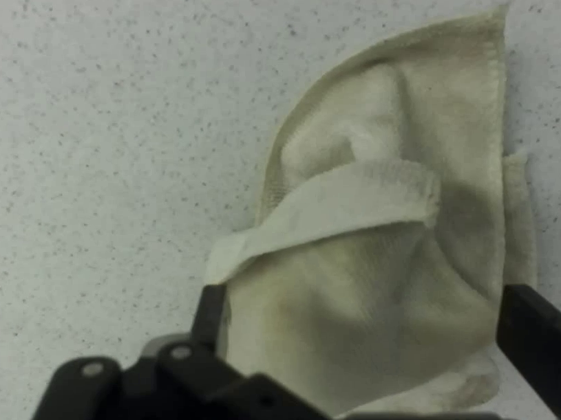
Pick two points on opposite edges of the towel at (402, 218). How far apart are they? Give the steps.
Physical size ≈ 14.4 cm
Edge pixels: (213, 244), (529, 201)
Apparent size = sqrt((529 - 213)^2 + (244 - 201)^2) = 319 px
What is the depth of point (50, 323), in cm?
27.4
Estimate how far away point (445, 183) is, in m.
0.22
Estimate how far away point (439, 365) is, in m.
0.22
